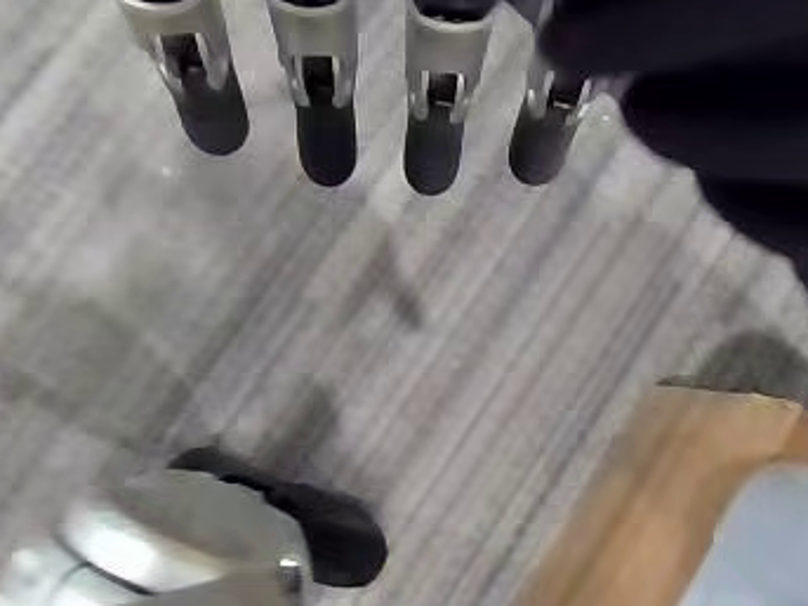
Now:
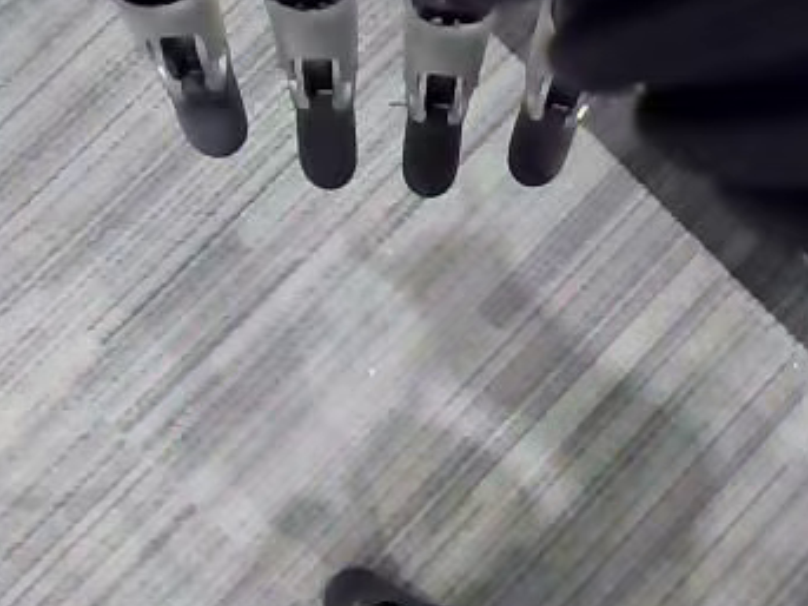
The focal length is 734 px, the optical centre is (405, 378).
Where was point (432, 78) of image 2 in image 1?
on the gripper
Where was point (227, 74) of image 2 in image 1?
on the gripper
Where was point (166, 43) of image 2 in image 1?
on the gripper
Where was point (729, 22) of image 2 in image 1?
on the gripper
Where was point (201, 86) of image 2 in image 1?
on the gripper
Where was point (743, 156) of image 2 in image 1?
on the gripper
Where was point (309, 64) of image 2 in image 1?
on the gripper
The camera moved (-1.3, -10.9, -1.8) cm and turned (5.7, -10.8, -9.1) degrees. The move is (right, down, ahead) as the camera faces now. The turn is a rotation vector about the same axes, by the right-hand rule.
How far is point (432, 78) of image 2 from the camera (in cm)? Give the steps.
Match in image 1: it moves with the camera, so can't triangulate
Depth by eye ≈ 17.0 cm
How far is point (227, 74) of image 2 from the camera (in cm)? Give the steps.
Match in image 1: it moves with the camera, so can't triangulate
Depth by eye ≈ 15.0 cm
